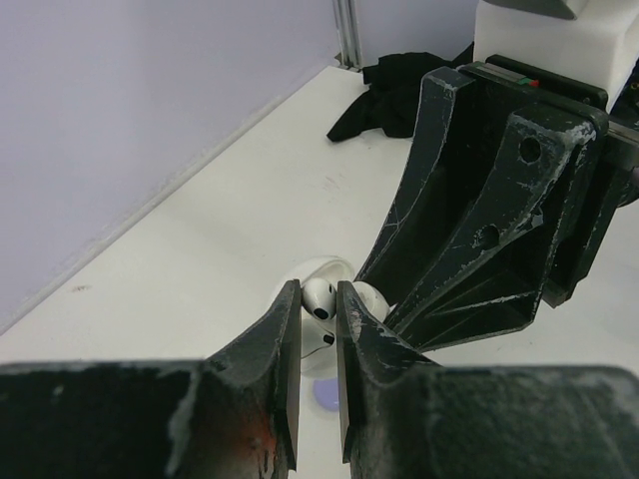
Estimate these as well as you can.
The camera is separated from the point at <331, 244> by 553 mm.
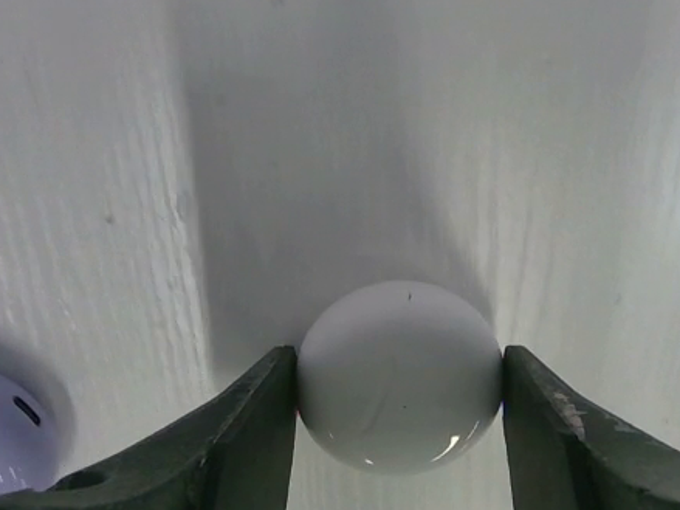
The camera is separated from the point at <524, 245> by 144 mm.
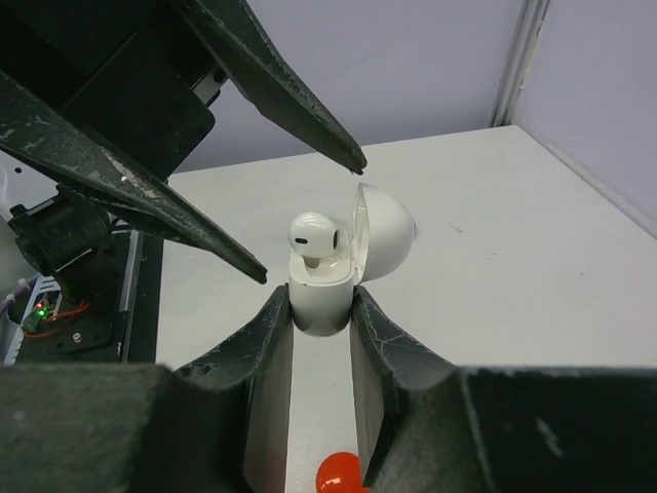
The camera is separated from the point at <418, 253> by 564 mm.
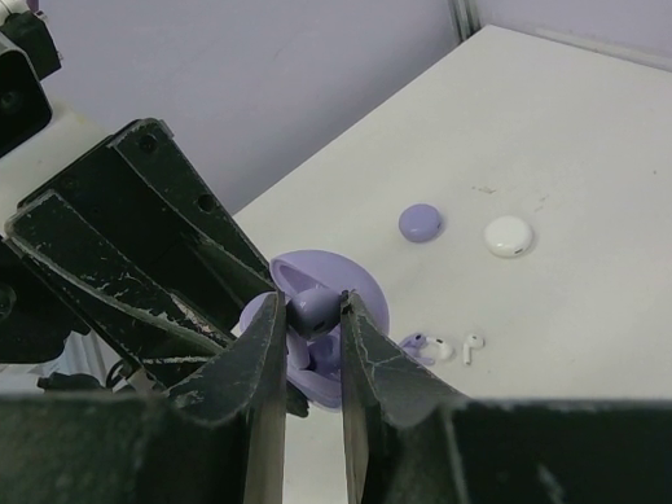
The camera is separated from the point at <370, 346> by 101 mm.
